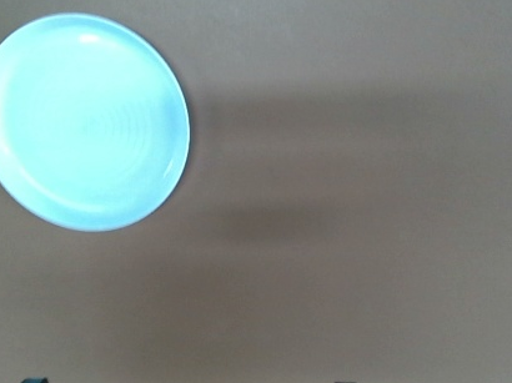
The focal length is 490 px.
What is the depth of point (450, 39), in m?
0.392
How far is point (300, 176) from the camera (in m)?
0.439
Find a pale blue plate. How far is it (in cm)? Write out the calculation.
Position in the image: (81, 111)
Endpoints: (83, 14), (83, 230)
Size in pixels = 230 - 14 = 216 px
Actual size ≈ 18.9 cm
Distance from the camera = focal length × actual size / size in pixels = 490 × 18.9 / 216 = 42.9 cm
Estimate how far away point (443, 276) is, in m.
0.466
